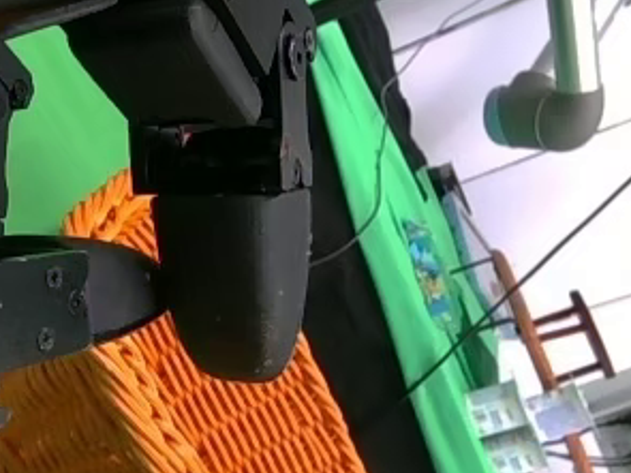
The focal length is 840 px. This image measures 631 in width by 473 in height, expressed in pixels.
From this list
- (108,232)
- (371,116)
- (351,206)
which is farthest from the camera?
(371,116)

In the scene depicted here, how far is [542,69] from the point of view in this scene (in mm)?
1528

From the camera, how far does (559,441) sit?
99.9cm

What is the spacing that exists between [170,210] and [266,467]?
308 mm

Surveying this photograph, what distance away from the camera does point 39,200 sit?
392 mm

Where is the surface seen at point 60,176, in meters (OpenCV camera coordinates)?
(-0.131, -0.031, 0.421)

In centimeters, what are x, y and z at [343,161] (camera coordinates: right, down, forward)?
(2.6, -7.6, 86.2)

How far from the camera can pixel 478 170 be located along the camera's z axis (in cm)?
199.3

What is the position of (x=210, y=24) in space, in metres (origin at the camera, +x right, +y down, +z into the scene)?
(-0.014, -0.028, 0.111)

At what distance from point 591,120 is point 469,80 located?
51.1cm

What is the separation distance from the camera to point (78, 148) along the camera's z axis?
0.45m

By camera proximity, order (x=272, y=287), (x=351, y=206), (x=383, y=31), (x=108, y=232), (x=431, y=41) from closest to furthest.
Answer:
(x=272, y=287)
(x=108, y=232)
(x=351, y=206)
(x=383, y=31)
(x=431, y=41)

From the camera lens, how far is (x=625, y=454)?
55.55 inches

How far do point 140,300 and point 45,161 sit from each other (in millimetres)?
294

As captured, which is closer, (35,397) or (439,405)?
(35,397)

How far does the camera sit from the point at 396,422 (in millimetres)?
913

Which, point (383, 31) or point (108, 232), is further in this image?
point (383, 31)

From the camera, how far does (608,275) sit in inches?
79.72

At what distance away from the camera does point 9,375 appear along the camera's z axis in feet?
0.88

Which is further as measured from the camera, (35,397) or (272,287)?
(35,397)

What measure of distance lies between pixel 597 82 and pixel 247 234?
4.576 feet

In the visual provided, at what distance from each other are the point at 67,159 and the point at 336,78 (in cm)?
49.2

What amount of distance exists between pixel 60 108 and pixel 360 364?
1.741 ft
